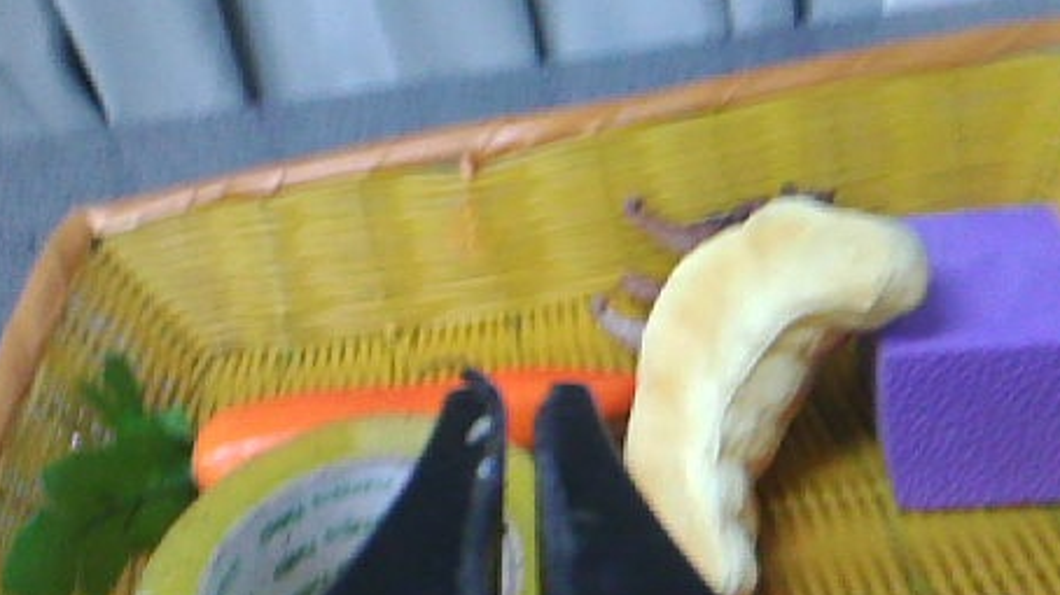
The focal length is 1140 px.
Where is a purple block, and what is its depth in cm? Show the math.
Pixel: (1000, 358)
Opposite edges: (995, 209), (1009, 505)
Apparent size = √((1009 − 995)² + (505 − 209)²) = 296 px
Physical size ≈ 8.3 cm
Distance = focal length × physical size ÷ apparent size = 1140 × 8.3 ÷ 296 = 32.0 cm
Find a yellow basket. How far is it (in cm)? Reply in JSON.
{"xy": [337, 250], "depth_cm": 42.3}
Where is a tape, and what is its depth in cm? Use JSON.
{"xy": [255, 563], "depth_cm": 30.1}
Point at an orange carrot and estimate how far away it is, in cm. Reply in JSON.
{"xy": [246, 432], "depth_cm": 34.3}
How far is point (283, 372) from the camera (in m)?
0.417
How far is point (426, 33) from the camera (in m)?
0.604
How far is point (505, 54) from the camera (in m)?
0.617
